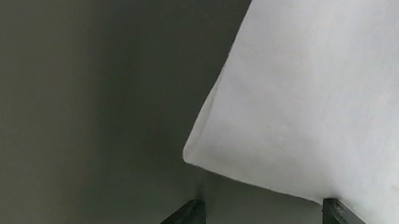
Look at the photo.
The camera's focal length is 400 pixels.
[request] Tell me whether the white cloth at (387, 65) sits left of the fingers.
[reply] No.
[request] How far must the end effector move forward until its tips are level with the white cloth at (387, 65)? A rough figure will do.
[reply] Roughly 0.03 meters.
